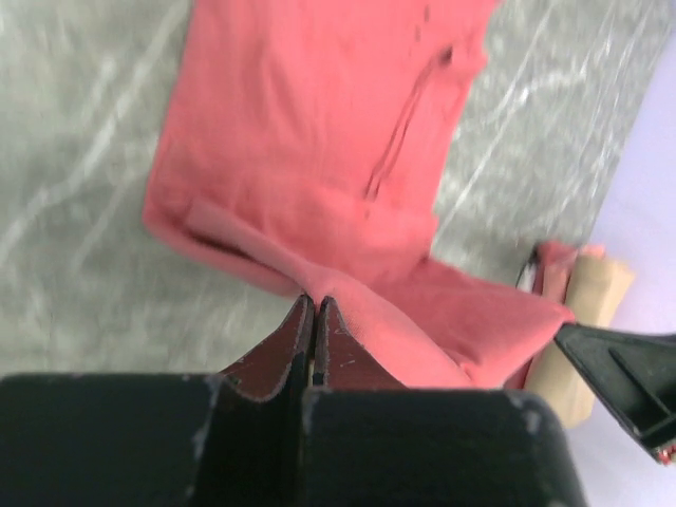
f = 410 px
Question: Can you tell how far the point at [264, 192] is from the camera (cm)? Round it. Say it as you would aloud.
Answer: twenty-seven centimetres

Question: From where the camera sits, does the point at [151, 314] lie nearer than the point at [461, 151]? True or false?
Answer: true

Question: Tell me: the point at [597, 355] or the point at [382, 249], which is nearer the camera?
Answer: the point at [597, 355]

